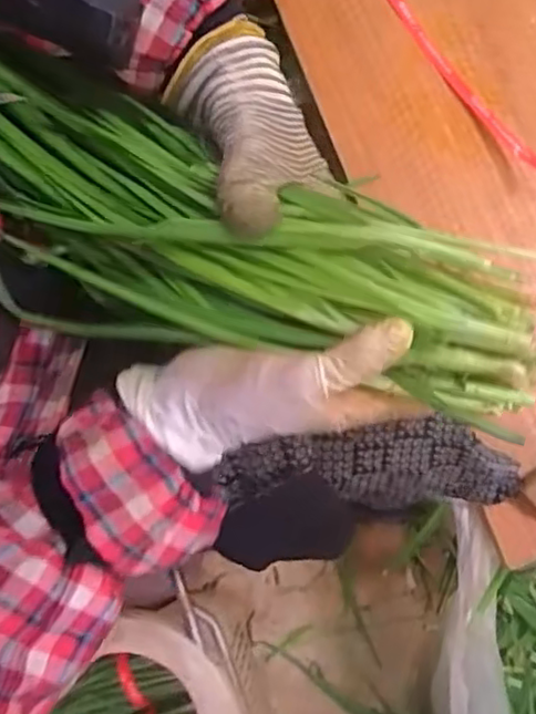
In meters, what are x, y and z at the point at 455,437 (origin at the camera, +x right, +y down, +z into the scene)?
(0.124, 0.051, 0.439)

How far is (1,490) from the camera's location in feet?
1.161

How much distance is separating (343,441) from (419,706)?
0.515 metres

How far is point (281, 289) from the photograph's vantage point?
328 mm

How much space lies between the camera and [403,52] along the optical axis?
1.977 feet

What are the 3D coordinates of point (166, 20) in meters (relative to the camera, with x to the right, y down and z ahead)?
(-0.046, -0.163, 0.340)

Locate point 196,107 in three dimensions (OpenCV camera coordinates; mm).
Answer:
(-33, -128, 358)

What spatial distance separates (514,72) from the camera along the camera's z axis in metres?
0.581

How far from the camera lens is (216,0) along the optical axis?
34.6 cm

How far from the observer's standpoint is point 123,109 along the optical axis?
37.4 centimetres

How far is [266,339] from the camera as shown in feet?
1.109

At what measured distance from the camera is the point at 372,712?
80.6 centimetres

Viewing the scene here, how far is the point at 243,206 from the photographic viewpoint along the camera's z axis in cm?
31.1
